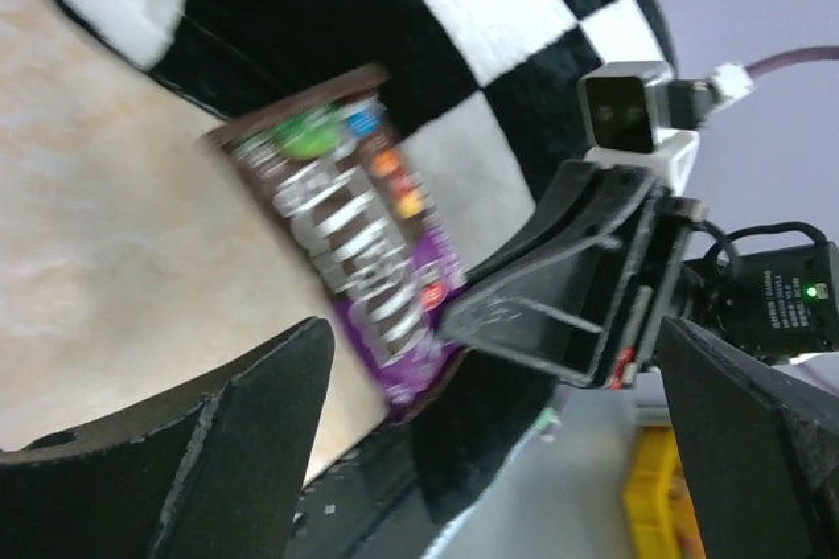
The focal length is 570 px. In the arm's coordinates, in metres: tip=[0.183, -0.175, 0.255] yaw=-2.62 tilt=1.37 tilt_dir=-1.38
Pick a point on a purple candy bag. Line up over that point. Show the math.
Purple candy bag: pixel (309, 149)
Spot straight below the gripper: (70, 365)
Error right in the picture ≈ -0.027 m, after correcting for the viewing angle (in raw pixels, the point is right of the landing spot)
Error up in the picture ≈ 0.050 m
Picture right, in the arm's axes = (cos(yaw), sin(yaw)) = (cos(-2.62), sin(-2.62)) = (-0.867, -0.498)
Picture up, in the arm's axes = (-sin(yaw), cos(yaw)) = (0.498, -0.867)
Move = error right × picture right + error up × picture up = -0.027 × (-0.867, -0.498) + 0.050 × (0.498, -0.867) = (0.048, -0.030) m
Goal = tip + move = (0.183, -0.175) + (0.048, -0.030) = (0.231, -0.205) m
Distance to move = √(0.048² + (-0.030)²) = 0.057 m
Already lined up (within 0.02 m)? 0.057 ≥ 0.02, so no
